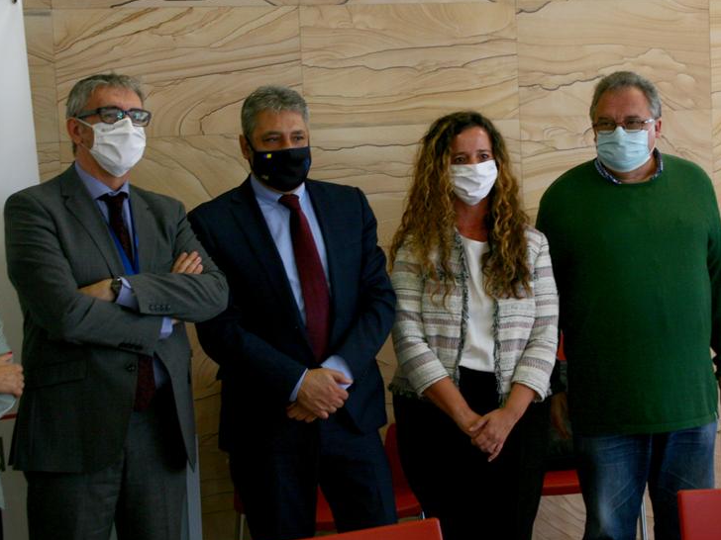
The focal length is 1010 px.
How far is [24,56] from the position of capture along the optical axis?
3.42m

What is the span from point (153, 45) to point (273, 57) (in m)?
0.44

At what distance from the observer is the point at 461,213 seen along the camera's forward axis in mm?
3011

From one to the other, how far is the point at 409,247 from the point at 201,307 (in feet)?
2.10

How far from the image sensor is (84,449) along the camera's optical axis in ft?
8.92

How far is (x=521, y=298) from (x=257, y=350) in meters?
0.76

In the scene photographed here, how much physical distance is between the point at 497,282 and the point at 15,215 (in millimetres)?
1343

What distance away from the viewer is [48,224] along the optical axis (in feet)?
9.03

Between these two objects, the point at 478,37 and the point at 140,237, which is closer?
the point at 140,237

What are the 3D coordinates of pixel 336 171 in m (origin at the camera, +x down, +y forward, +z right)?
(-0.38, 3.90, -0.09)

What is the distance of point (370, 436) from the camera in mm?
2966

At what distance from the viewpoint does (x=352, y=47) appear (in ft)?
12.7

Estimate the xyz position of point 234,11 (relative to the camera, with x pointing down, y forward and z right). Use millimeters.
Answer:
(-955, 3730, -465)

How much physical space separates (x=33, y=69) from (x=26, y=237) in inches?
41.0

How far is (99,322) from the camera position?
2.67 metres

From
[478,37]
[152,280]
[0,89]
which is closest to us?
[152,280]

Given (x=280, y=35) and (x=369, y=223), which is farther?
(x=280, y=35)

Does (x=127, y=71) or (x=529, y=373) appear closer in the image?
(x=529, y=373)

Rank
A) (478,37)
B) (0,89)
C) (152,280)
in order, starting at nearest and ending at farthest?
(152,280) → (0,89) → (478,37)

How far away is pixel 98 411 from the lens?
272 cm

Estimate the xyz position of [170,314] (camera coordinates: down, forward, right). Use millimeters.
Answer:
(119, 2762, -513)

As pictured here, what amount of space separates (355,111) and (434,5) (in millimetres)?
531

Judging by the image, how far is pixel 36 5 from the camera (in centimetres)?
351
